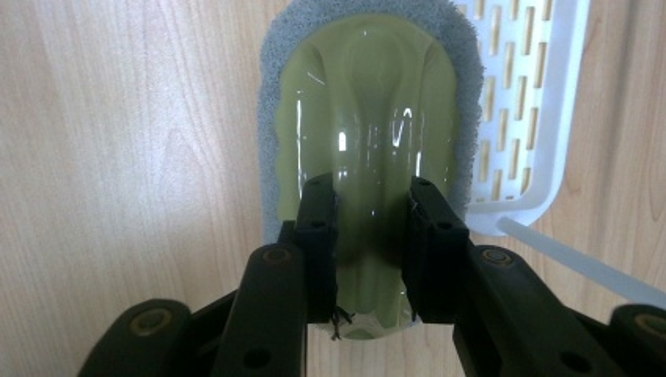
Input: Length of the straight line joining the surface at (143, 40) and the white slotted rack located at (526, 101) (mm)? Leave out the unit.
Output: 187
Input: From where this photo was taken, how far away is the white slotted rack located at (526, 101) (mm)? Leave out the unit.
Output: 175
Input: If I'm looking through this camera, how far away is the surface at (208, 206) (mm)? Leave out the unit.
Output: 174
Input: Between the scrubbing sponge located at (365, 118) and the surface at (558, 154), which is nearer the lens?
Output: scrubbing sponge located at (365, 118)
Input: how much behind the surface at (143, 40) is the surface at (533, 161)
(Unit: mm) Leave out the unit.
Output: 34
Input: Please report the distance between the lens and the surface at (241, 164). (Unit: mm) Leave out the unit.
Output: 171
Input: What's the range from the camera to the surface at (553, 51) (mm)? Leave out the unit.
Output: 169
